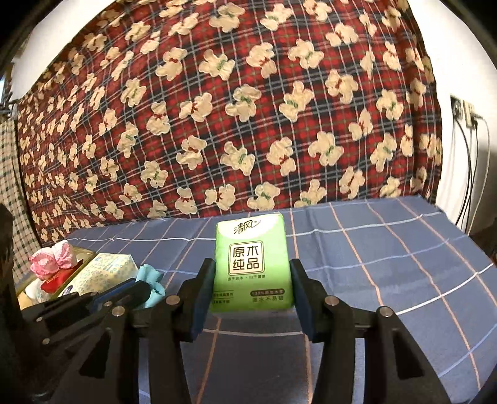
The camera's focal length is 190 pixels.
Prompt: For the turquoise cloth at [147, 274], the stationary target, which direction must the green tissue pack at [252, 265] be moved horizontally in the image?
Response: left

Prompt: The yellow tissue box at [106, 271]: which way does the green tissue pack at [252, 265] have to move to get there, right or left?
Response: left

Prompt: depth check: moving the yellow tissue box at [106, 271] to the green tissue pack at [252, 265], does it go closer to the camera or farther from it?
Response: closer

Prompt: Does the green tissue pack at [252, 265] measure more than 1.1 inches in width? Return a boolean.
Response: true

